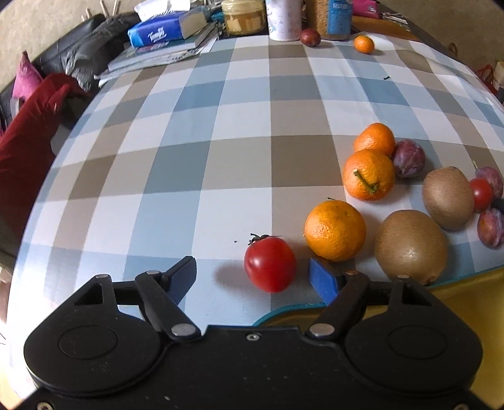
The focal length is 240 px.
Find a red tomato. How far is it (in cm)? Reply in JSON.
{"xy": [270, 261], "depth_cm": 14.2}
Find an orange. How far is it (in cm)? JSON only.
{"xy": [335, 226], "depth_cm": 14.1}
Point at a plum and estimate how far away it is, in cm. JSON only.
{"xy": [408, 155], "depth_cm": 17.1}
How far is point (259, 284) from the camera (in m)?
0.145
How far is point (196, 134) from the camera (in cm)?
25.0
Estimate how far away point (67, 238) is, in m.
0.203
